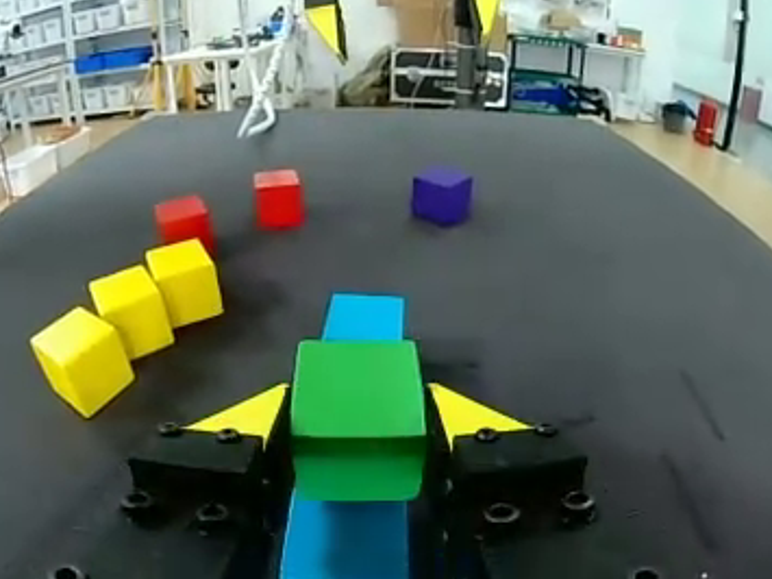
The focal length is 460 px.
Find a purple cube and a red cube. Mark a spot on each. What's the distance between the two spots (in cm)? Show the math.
Purple cube: at (440, 201), depth ≈ 30.9 cm
Red cube: at (277, 186), depth ≈ 29.8 cm
Difference across the image ≈ 10.9 cm
Depth difference = 30.9 − 29.8 = 1.1 cm
Straight-line distance = √(difference across the image² + depth difference²) = √(10.9² + 1.1²) = 11.0 cm
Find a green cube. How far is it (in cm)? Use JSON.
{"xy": [357, 390], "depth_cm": 9.6}
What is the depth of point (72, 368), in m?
0.143
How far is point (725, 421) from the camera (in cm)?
14.2
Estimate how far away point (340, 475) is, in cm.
8.9
